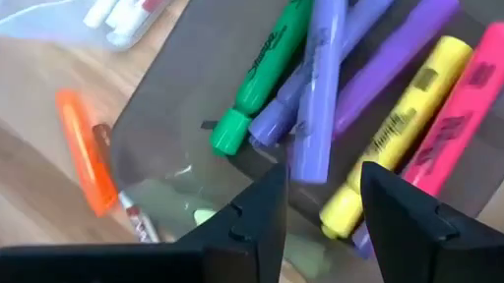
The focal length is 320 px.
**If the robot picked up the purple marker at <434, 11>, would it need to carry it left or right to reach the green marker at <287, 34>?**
left

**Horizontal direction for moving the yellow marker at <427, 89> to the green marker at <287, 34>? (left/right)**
left

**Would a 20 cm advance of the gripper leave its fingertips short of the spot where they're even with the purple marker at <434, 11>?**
no

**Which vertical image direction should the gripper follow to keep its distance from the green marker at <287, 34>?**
down

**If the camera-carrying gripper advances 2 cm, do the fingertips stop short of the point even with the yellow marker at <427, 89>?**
yes

